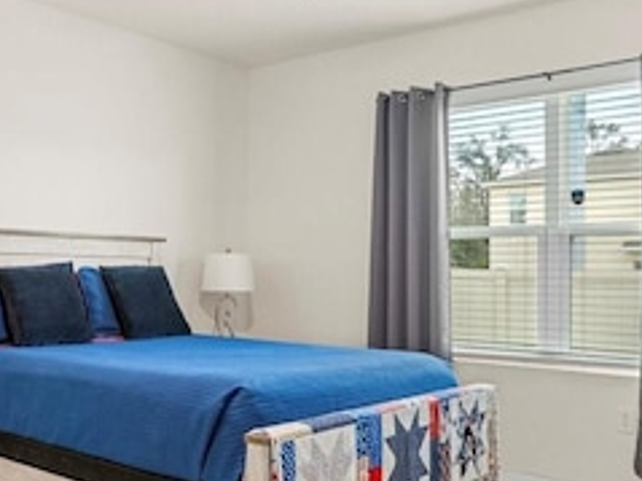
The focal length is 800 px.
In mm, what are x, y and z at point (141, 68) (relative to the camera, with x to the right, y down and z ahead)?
(-1113, -1048, 4777)

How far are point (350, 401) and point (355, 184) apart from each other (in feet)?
7.98

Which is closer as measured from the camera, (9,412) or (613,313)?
(9,412)

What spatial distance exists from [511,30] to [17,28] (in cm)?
262

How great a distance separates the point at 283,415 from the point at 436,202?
2.39 m

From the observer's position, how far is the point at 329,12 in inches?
173

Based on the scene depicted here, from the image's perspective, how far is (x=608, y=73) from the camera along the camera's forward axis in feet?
13.9

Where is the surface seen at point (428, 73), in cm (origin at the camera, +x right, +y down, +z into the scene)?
(58, -95, 476)

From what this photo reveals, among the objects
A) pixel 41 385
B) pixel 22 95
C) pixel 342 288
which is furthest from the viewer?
pixel 342 288

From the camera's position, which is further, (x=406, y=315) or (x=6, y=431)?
(x=406, y=315)

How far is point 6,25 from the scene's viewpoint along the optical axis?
3970mm

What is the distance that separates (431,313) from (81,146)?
216cm

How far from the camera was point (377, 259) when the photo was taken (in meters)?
4.73

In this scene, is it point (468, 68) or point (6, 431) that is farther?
point (468, 68)

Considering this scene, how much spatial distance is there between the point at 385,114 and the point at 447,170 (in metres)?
0.49

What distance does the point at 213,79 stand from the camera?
17.5 ft

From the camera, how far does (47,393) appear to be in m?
2.92

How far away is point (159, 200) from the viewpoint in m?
4.93

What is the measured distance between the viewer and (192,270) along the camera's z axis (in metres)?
5.18

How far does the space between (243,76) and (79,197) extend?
5.50 feet

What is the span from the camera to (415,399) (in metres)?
2.93

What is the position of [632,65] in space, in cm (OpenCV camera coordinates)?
(145, -84, 418)

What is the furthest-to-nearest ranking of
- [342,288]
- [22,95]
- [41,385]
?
[342,288] → [22,95] → [41,385]
